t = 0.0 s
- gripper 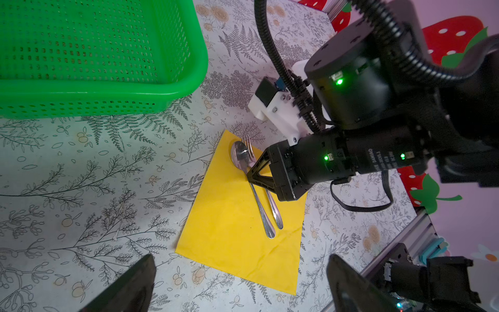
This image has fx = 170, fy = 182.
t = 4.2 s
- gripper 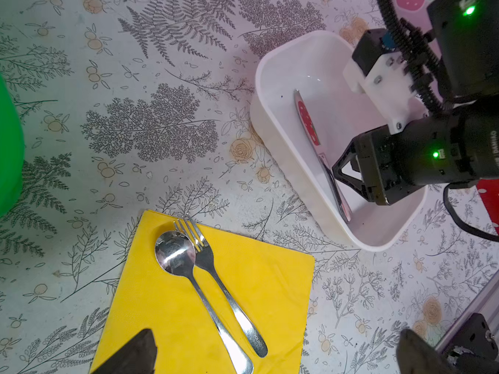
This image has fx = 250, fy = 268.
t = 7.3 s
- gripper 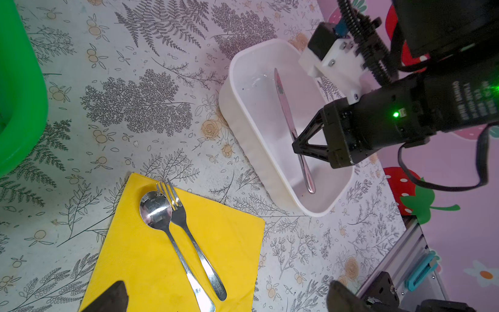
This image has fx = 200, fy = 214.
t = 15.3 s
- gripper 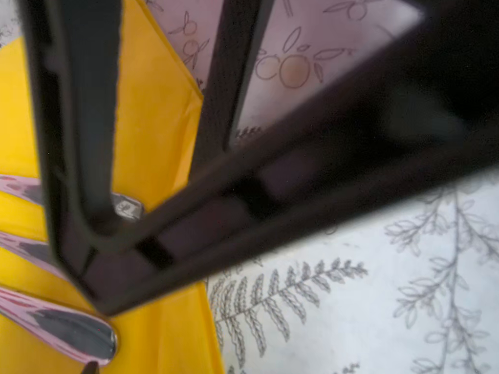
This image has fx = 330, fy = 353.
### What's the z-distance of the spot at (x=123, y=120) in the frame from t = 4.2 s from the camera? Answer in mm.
282 mm

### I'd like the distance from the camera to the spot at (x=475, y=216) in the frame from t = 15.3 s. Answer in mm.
128 mm

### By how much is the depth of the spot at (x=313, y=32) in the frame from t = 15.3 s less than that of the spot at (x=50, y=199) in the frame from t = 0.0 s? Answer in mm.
53 mm

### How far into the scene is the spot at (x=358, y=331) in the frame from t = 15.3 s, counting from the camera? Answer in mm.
120 mm

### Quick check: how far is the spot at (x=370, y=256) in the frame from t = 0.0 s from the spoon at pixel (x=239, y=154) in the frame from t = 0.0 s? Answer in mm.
371 mm

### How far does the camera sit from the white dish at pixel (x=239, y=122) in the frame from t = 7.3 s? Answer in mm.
293 mm

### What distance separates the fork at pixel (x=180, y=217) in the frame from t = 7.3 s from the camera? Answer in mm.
249 mm

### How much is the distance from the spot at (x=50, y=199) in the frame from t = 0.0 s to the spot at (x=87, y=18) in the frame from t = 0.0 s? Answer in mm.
248 mm

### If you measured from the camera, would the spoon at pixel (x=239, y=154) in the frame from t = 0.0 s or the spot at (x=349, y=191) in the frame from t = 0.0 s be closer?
the spoon at pixel (x=239, y=154) in the frame from t = 0.0 s

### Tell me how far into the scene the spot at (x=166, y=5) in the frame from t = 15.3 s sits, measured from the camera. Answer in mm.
145 mm

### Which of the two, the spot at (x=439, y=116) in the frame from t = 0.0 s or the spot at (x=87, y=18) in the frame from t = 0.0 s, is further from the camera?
the spot at (x=87, y=18) in the frame from t = 0.0 s

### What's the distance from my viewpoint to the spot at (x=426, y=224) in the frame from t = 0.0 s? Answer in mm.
535 mm

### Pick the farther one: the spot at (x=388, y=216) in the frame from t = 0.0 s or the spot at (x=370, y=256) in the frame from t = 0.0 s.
the spot at (x=388, y=216) in the frame from t = 0.0 s

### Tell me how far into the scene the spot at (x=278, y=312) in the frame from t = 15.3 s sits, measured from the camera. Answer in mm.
120 mm

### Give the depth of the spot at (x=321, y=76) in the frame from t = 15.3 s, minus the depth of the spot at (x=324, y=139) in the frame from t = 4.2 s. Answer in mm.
-212 mm

